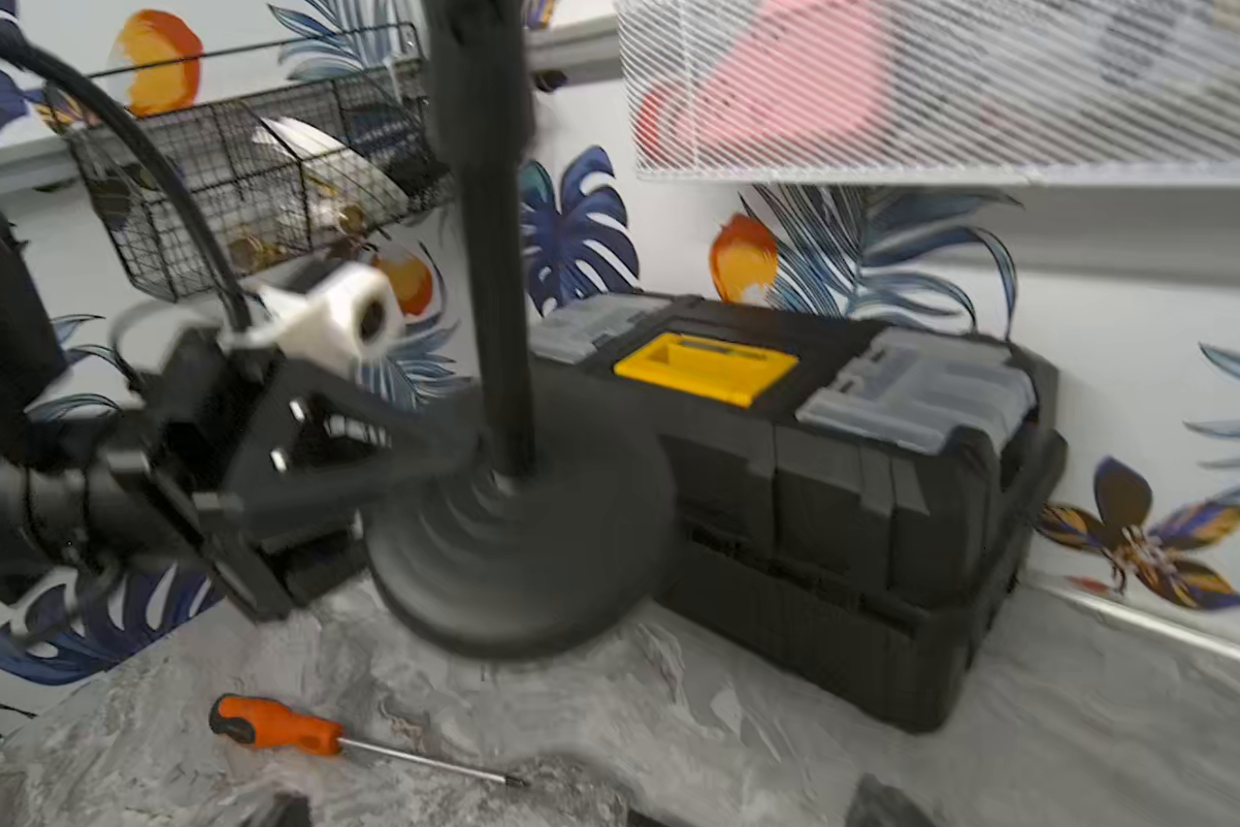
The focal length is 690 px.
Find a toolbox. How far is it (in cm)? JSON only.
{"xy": [862, 443], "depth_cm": 38.9}
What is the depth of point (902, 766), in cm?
42.5
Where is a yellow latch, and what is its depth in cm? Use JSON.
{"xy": [718, 370], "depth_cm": 50.1}
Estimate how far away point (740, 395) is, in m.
0.46
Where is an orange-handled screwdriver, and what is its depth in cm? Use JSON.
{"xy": [251, 719], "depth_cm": 51.0}
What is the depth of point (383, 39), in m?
0.74
